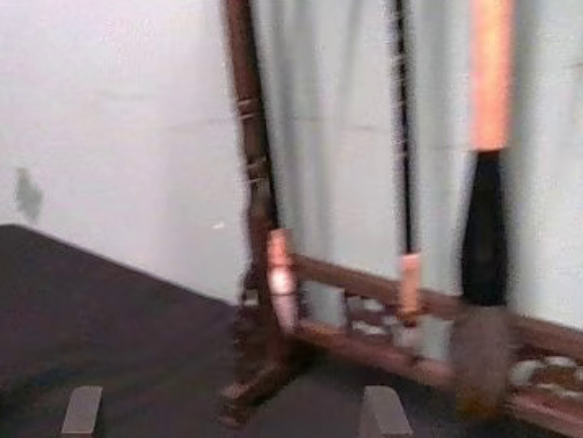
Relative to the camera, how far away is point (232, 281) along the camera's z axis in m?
0.555

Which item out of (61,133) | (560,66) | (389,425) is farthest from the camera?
(61,133)

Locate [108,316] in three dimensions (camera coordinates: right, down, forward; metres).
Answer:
(-0.164, 0.087, 0.563)

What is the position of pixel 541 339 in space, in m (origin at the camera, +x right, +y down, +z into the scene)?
(0.116, 0.056, 0.321)

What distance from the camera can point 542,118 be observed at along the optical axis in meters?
0.336

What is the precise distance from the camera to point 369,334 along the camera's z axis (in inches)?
15.49

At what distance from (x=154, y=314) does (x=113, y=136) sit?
0.170 m

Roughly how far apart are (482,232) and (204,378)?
0.258 metres

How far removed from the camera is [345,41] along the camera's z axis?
1.282ft

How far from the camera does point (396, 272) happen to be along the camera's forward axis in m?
0.439

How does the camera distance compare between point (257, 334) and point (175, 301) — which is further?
point (175, 301)

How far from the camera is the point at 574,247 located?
35.4 cm

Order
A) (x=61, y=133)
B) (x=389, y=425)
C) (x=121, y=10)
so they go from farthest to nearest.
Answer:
(x=61, y=133)
(x=121, y=10)
(x=389, y=425)

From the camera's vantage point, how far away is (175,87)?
1.665 feet

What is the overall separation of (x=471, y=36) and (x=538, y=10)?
37mm

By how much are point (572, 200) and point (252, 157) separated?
0.168m

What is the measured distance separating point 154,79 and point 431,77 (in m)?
0.245

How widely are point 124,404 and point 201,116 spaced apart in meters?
0.225

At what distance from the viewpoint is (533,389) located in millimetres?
340

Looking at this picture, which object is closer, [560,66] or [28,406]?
[560,66]

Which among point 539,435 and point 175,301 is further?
point 175,301

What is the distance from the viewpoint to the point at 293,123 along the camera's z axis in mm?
441

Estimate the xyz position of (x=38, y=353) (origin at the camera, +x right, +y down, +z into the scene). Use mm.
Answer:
(-213, 114, 521)
